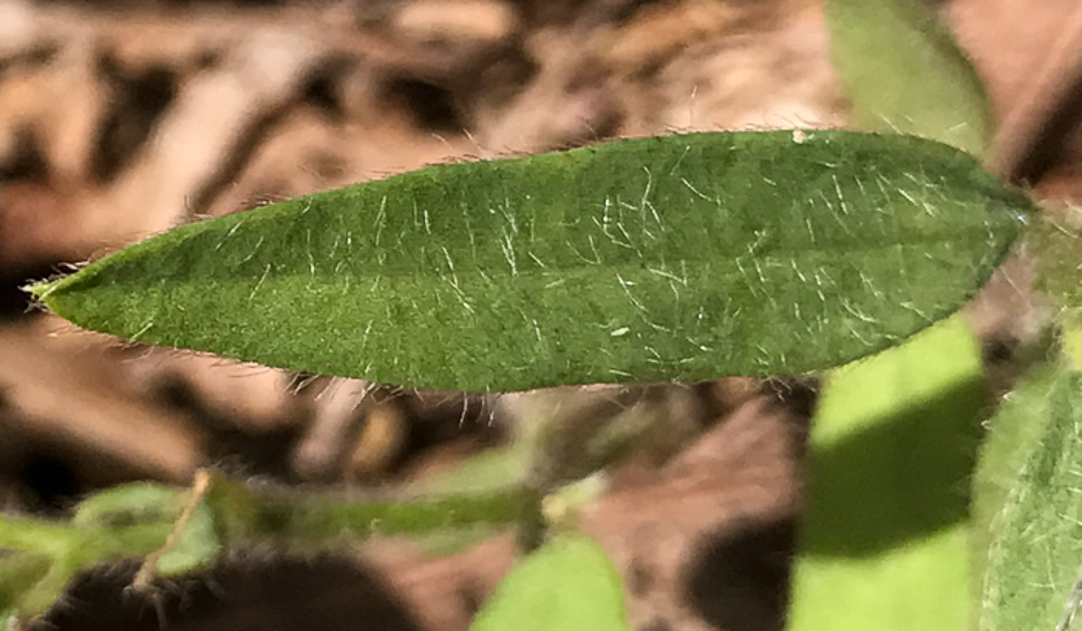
how long is the small green leaflet at (574, 262) actually, not in the image
~0.8 inches
Checking: how far is the small green leaflet at (574, 262) from my camera right now?
~1.7 inches
For a two-finger grasp, how wide is the small green leaflet at (574, 262)?
~0.2 inches
